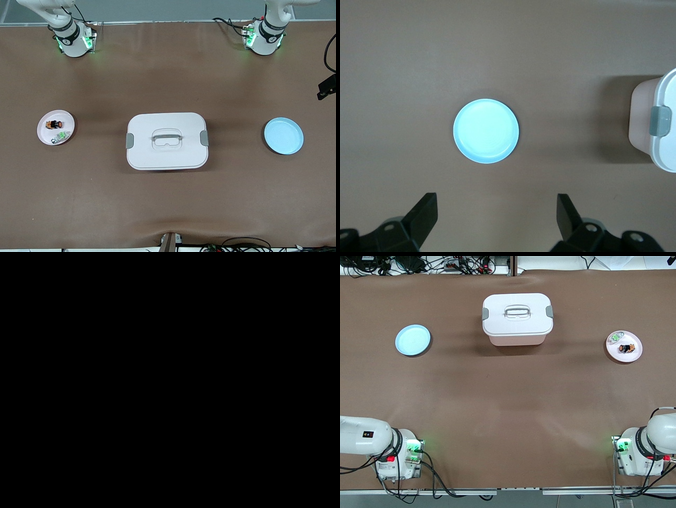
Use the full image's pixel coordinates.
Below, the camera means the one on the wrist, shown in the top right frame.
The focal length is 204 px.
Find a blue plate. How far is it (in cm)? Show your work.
Position in the image: (485, 131)
Endpoints: (452, 131), (519, 131)
Apparent size = 519 - 452 = 67 px
Actual size ≈ 18.7 cm
Depth = focal length × actual size / apparent size = 204 × 18.7 / 67 = 56.9 cm
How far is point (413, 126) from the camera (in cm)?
58.8
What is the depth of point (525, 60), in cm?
56.4
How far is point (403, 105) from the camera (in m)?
0.579
